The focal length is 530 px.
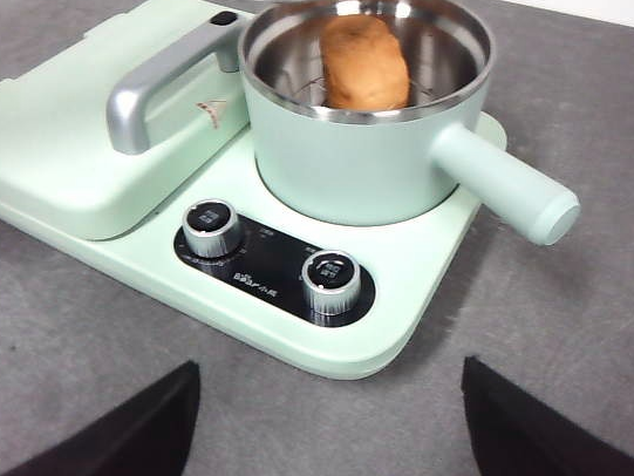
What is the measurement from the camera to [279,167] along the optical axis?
0.33 m

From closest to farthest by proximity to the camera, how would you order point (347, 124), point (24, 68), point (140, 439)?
point (140, 439), point (347, 124), point (24, 68)

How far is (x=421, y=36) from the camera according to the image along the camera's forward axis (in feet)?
1.19

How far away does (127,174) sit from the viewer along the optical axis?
13.01 inches

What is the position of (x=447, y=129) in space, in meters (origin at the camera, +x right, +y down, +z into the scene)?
(0.073, -0.061, 0.296)

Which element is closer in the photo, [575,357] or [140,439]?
[140,439]

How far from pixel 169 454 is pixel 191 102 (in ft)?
1.00

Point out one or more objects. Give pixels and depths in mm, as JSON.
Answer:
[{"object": "potatoes", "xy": [363, 63], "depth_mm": 324}]

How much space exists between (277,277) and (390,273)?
0.223 ft

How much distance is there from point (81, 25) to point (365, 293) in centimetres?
54.1

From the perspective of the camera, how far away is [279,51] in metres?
0.37

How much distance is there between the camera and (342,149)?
0.29m

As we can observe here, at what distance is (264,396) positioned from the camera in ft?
1.05

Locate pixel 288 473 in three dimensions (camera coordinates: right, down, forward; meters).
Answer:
(-0.016, 0.130, 0.291)

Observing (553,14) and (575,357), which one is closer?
(575,357)

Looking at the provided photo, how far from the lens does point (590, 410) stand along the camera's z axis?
30.9 centimetres

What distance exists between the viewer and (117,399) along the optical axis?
1.061 ft
